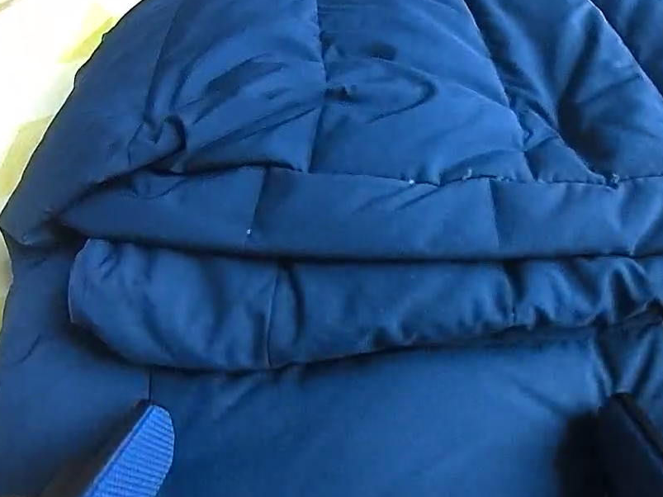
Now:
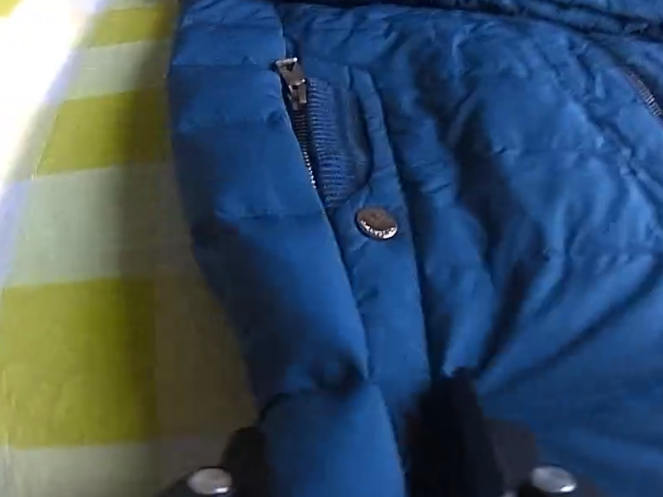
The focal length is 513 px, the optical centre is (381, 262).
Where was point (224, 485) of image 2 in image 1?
on the gripper
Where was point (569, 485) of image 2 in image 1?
on the gripper
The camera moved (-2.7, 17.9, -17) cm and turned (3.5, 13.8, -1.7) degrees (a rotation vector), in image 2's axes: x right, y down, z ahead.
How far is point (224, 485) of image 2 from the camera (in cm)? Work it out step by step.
Same point in image 1: it moves with the camera, so can't triangulate
Estimated depth ≈ 7.8 cm
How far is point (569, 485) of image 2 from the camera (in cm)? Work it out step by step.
Same point in image 1: it moves with the camera, so can't triangulate
Estimated depth ≈ 7.6 cm
